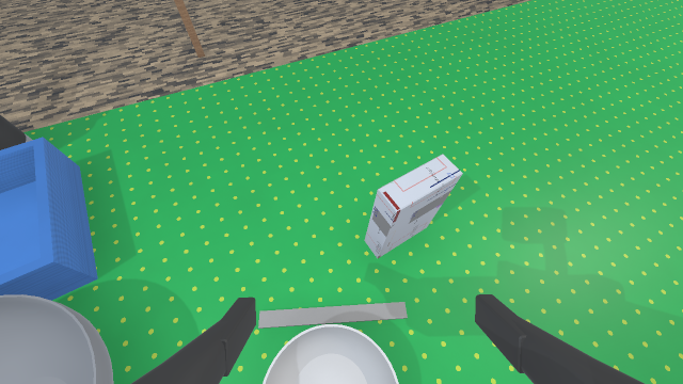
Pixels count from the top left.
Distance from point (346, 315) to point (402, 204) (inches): 4 inches
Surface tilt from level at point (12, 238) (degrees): 0°
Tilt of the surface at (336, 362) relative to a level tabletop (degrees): 0°
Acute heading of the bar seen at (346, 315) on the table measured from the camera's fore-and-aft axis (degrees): 83°
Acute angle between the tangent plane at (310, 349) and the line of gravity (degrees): 41°
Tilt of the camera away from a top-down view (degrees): 32°
